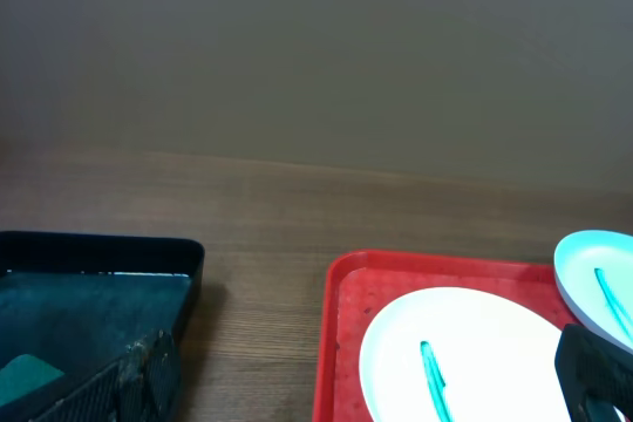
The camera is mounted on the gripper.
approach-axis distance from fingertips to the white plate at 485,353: 0.16 meters
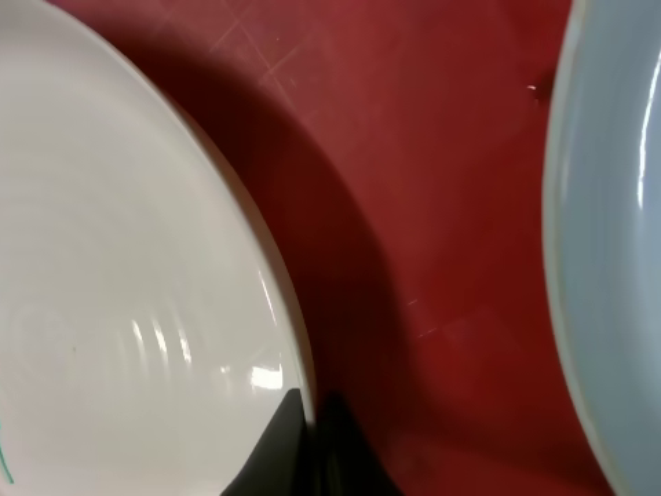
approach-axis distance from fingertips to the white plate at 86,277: 0.03 meters
